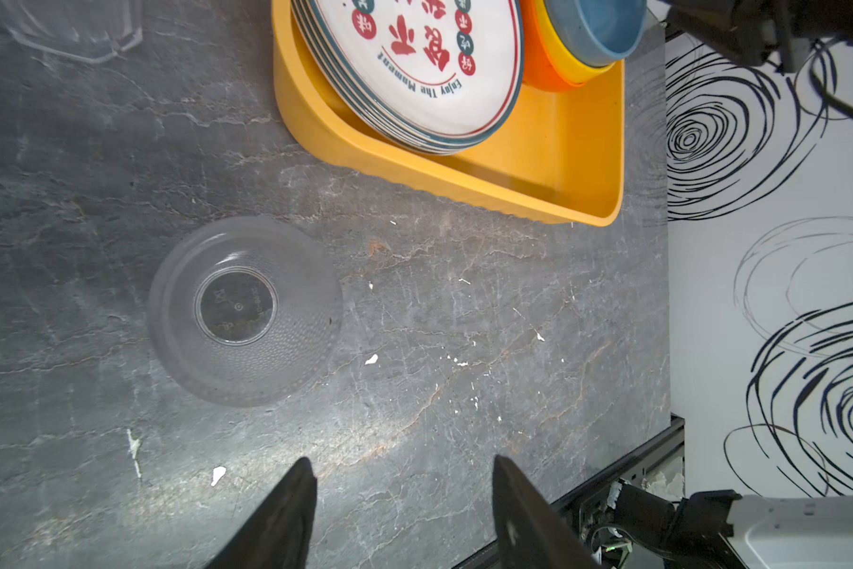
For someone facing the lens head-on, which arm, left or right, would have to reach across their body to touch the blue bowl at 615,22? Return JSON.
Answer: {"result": "right"}
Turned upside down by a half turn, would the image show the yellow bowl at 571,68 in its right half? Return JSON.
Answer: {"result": "no"}
